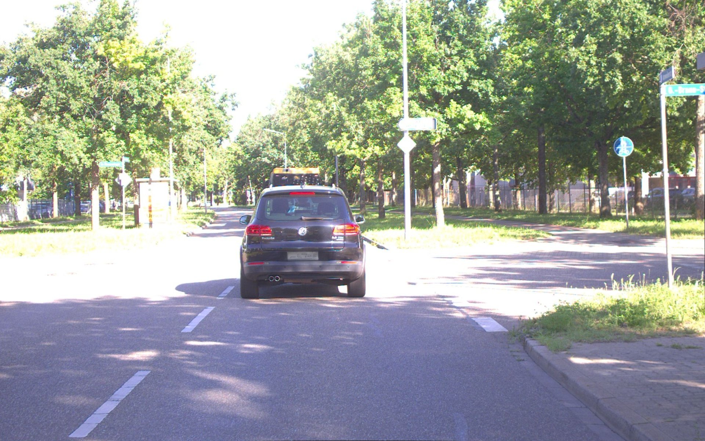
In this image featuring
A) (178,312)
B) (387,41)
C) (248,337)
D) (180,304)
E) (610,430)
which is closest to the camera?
(610,430)

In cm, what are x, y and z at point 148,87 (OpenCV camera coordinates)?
(-758, -480, 4741)

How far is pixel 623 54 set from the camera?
38.0 metres

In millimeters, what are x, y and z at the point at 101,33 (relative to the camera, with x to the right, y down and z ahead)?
(-9285, -6750, 46944)

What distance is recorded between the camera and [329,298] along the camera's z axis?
60.3ft

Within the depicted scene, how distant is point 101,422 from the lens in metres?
8.64

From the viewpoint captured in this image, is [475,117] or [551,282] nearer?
[551,282]

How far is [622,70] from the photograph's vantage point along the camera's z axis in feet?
125

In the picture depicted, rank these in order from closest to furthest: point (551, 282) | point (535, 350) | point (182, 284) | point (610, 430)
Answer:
point (610, 430) < point (535, 350) < point (551, 282) < point (182, 284)

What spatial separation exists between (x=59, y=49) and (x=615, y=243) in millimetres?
22942

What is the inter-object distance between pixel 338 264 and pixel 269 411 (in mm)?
8209

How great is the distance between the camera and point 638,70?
3883cm

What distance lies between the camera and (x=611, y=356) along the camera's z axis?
1136 centimetres

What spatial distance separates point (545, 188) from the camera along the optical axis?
77991 mm

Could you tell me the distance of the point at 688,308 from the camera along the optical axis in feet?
46.6

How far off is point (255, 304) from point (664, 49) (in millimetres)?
22935

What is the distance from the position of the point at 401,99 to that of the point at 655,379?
32222mm

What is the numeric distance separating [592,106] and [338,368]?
137 ft

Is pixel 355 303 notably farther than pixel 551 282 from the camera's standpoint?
No

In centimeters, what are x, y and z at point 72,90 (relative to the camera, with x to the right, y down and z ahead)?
(-1021, -459, 4624)

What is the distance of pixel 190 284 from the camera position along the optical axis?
72.9 ft

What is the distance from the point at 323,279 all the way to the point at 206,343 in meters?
4.41

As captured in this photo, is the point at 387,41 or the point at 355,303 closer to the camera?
the point at 355,303
